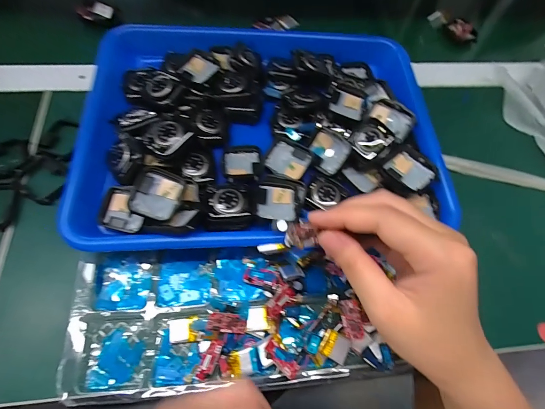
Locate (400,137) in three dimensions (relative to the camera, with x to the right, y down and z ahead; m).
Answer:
(0.121, -0.063, 0.288)

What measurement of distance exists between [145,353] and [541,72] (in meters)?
0.514

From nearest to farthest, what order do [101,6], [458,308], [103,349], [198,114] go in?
[458,308] → [103,349] → [198,114] → [101,6]

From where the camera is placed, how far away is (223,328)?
0.760 ft

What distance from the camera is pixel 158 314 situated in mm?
241

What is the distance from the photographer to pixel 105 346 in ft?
0.769

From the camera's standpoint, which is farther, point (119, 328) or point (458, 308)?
point (119, 328)

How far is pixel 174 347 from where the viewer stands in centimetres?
23.6

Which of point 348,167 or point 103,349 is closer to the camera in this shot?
point 103,349

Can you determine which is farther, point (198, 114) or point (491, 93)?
point (491, 93)

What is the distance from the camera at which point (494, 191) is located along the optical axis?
0.334 meters

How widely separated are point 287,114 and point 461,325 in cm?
22.8

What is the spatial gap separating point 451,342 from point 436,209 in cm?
13.2

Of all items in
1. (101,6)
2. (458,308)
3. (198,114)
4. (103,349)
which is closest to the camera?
(458,308)

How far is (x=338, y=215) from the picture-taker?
17.4 centimetres

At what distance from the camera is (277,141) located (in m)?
0.297

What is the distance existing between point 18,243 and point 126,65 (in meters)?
0.201

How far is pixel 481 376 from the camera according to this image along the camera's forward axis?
6.70 inches

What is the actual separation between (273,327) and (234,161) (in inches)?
5.85

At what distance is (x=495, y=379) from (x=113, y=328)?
0.262m

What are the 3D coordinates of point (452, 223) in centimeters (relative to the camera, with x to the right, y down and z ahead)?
(15.3, 1.6, 26.0)

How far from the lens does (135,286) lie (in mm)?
254

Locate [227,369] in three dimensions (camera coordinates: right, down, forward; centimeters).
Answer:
(-3.3, 12.1, 22.5)
